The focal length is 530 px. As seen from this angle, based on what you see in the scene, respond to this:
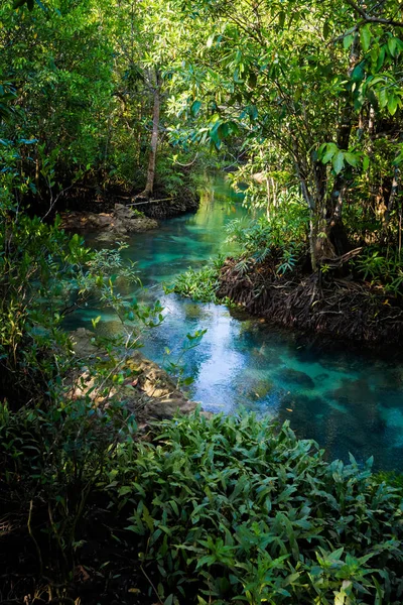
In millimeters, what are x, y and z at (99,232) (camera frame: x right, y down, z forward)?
(-2448, -1676, 12625)

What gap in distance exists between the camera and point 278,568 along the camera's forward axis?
95.4 inches

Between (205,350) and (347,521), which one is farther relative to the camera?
(205,350)

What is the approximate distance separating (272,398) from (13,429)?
307 centimetres

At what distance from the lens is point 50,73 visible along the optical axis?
30.7ft

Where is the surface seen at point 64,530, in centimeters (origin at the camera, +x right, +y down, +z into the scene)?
(-66, 110, 254)

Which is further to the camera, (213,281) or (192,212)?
(192,212)

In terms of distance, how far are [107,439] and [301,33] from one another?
569 cm

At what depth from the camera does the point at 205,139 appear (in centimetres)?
454

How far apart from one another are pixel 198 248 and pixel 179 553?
31.4 feet

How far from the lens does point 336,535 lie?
9.20 ft

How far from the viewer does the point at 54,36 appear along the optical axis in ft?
32.0

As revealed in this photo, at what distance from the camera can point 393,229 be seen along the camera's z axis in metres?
7.71

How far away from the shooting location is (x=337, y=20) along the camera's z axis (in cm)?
562

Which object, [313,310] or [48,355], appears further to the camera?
[313,310]

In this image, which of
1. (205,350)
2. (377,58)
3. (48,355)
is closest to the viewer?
(377,58)

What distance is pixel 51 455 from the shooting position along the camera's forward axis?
282 centimetres

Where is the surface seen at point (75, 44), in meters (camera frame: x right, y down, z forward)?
(-2.49, -5.06, 10.38)

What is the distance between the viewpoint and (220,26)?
5777 mm

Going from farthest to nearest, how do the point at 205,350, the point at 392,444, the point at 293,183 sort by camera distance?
1. the point at 293,183
2. the point at 205,350
3. the point at 392,444

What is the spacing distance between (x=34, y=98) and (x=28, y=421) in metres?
8.93

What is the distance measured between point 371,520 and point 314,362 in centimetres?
370

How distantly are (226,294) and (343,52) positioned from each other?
3.82m
